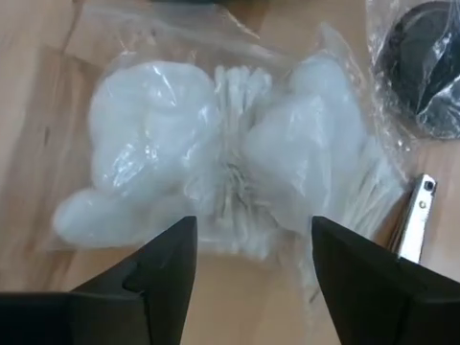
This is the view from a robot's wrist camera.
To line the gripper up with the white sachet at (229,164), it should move 1.1 cm to the left and 1.7 cm up.
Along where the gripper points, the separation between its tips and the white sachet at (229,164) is 2.1 cm.
